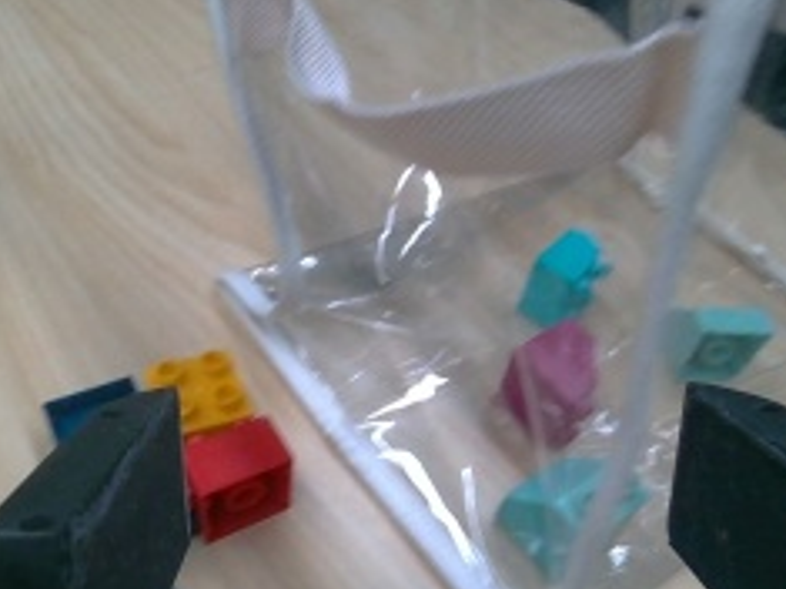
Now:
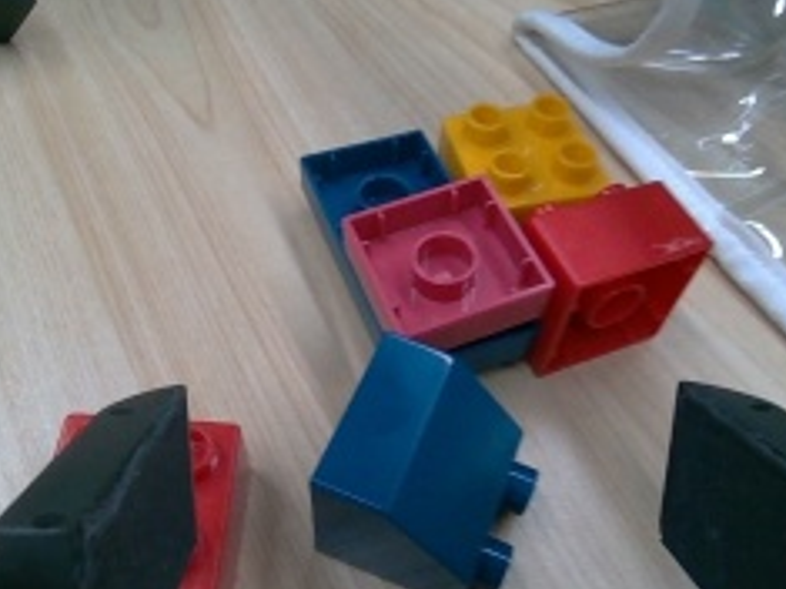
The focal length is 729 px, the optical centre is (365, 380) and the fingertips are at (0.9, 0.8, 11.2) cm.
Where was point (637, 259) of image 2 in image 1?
[245, 471]
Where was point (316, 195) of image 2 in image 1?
[53, 429]
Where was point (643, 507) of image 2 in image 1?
out of view
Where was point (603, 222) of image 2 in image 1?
[226, 447]
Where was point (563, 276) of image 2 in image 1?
[195, 486]
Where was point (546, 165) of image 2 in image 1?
[210, 400]
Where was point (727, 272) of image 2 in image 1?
[343, 458]
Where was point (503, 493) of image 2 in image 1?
out of view
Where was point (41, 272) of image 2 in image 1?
out of view
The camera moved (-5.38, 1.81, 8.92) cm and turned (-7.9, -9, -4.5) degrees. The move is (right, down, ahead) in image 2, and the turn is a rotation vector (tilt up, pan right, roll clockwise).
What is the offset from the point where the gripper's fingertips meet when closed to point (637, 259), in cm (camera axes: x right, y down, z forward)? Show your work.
Match in image 1: (245, 471)
Lens distortion: small
Without the rotation = (245, 471) rotated by (7.9, 9, 4.5) degrees = (358, 364)
Disparity in x = 358 - 637 = -279 px
Pixels from centre = 358 - 365 = -7 px
Depth = (focal length * move right - pixels from centre * move ahead) / disparity = (729 * (-5.38) - (-7) * 8.92) / (-279) = (-3922.02 - (-62.44)) / (-279) = -3859.58 / (-279) = 13.8 cm
Right of the camera = (x - centre x) * depth / focal length = (637 - 365) * 13.8 / 729 = 5.1 cm
Down from the camera = (y - centre y) * depth / focal length = (259 - 380) * 13.8 / 729 = -2.3 cm
From the fingertips = (right, down, depth) - fingertips = (5.1, -2.3, 13.8) - (0.9, 0.8, 11.2) = (4.2, -3.1, 2.6) cm
Between the fingers? no
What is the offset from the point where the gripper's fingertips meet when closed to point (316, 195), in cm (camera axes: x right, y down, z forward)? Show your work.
Match in image 1: (53, 429)
Lens distortion: small
Without the rotation = (53, 429) rotated by (7.9, 9, 4.5) degrees = (182, 309)
Disparity in x = 182 - 316 = -134 px
Pixels from centre = 182 - 365 = -183 px
Depth = (focal length * move right - pixels from centre * move ahead) / disparity = (729 * (-5.38) - (-183) * 8.92) / (-134) = (-3922.02 - (-1632.36)) / (-134) = -2289.66 / (-134) = 17.1 cm
Right of the camera = (x - centre x) * depth / focal length = (316 - 365) * 17.1 / 729 = -1.1 cm
Down from the camera = (y - centre y) * depth / focal length = (195 - 380) * 17.1 / 729 = -4.3 cm
From the fingertips = (right, down, depth) - fingertips = (-1.1, -4.3, 17.1) - (0.9, 0.8, 11.2) = (-2.0, -5.1, 5.9) cm
Between the fingers? no
